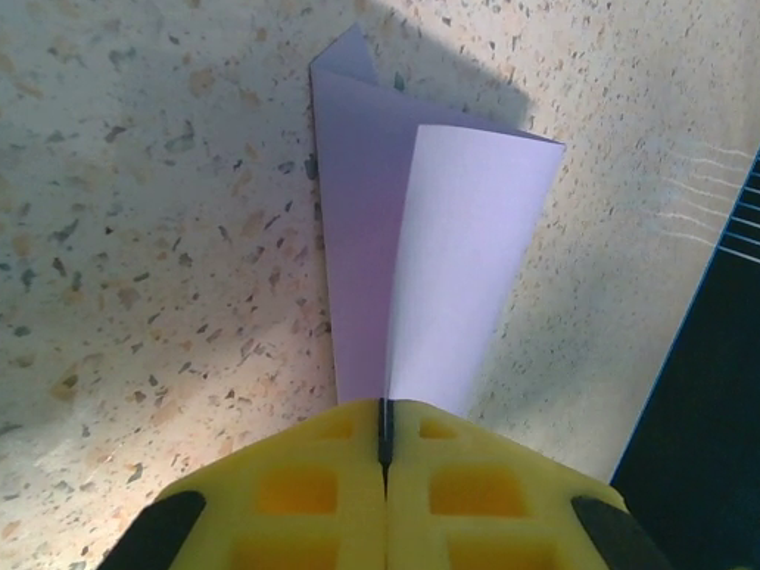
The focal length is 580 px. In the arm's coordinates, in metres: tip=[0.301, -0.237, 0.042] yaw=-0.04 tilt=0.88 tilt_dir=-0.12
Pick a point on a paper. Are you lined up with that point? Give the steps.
Paper: at (432, 190)
Spot straight below the gripper: (261, 344)
Offset right in the image ≈ 0.039 m
Offset up in the image ≈ 0.022 m
Image right, in the arm's axes = (cos(yaw), sin(yaw)) = (cos(-0.04), sin(-0.04)) = (0.999, -0.040)
Image up, in the arm's axes = (-sin(yaw), cos(yaw)) = (0.040, 0.999)
Move = offset right * image right + offset up * image up = 0.039 * (0.999, -0.040) + 0.022 * (0.040, 0.999) = (0.040, 0.020) m
Goal = tip + move = (0.301, -0.237) + (0.040, 0.020) = (0.341, -0.217) m
Length of the move = sqrt(0.040^2 + 0.020^2) = 0.045 m
Lined up (within 0.02 m)? 0.045 >= 0.02, so no
